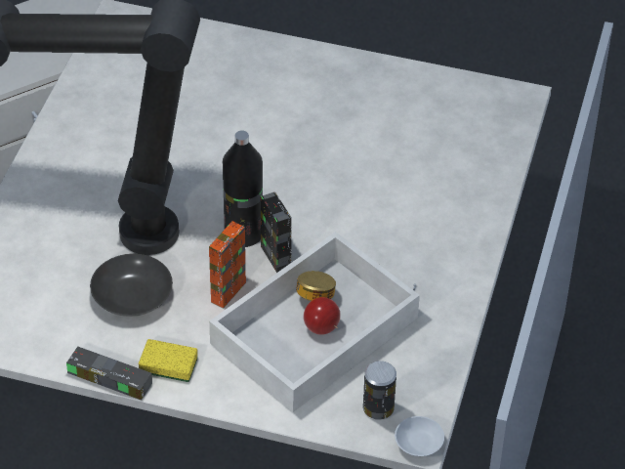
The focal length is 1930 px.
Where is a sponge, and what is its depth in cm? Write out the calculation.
Position in the image: (168, 360)
Edges: (142, 355), (194, 365)
Size in the image = √((194 − 142)² + (365 − 355)²) = 53 px
Real size ≈ 11.6 cm
Depth = focal length × real size ÷ size in the image = 1930 × 11.6 ÷ 53 = 422.4 cm
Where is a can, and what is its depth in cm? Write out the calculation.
Position in the image: (315, 285)
Edges: (297, 285), (335, 285)
Size in the image = 335 − 297 = 38 px
Real size ≈ 8.3 cm
Depth = focal length × real size ÷ size in the image = 1930 × 8.3 ÷ 38 = 421.6 cm
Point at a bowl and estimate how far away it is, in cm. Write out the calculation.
Position in the image: (419, 436)
Edges: (395, 436), (443, 436)
Size in the image = 443 − 395 = 48 px
Real size ≈ 10.1 cm
Depth = focal length × real size ÷ size in the image = 1930 × 10.1 ÷ 48 = 406.1 cm
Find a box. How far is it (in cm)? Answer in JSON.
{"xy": [228, 264], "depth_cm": 416.8}
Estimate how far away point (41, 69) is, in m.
4.861
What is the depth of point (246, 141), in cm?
417.3
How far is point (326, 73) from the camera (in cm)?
477.3
